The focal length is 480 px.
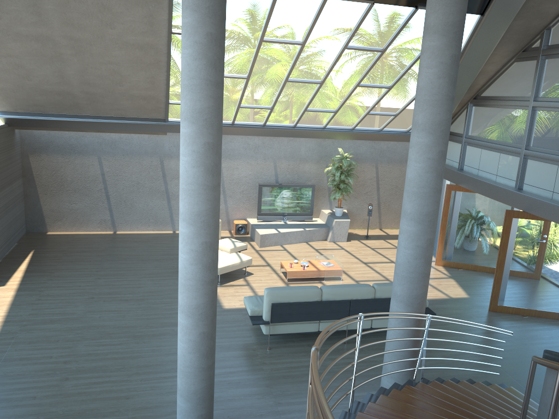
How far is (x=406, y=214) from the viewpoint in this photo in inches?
200

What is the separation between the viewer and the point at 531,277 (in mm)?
8892

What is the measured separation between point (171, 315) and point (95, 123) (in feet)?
16.8

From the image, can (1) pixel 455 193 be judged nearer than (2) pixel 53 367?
No

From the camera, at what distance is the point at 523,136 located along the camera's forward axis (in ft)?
30.0

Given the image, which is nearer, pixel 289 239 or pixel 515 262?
pixel 515 262

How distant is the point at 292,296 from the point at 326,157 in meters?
7.00

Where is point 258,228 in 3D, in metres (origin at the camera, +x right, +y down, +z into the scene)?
(-0.54, 0.50, 12.49)

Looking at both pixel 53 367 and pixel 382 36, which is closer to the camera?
pixel 53 367

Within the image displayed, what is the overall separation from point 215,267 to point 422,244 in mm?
2150

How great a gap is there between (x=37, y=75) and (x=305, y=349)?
6.99 m

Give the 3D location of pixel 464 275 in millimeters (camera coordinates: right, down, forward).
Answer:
(4207, 1498, 11021)

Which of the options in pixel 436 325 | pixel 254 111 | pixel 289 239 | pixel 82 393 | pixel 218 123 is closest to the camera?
pixel 218 123

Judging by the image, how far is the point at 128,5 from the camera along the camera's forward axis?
24.1 ft

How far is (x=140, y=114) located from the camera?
10876mm

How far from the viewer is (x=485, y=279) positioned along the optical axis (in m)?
10.8

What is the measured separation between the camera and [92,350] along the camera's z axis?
22.9 feet

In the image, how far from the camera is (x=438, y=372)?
274 inches

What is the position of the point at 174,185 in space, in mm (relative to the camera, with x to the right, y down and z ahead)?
(-2773, -627, 12774)

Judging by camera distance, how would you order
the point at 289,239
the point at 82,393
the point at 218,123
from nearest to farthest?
1. the point at 218,123
2. the point at 82,393
3. the point at 289,239

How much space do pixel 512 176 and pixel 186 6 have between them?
764 centimetres

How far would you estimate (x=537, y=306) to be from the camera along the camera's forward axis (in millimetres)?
8983

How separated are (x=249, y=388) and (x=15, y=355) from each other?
131 inches
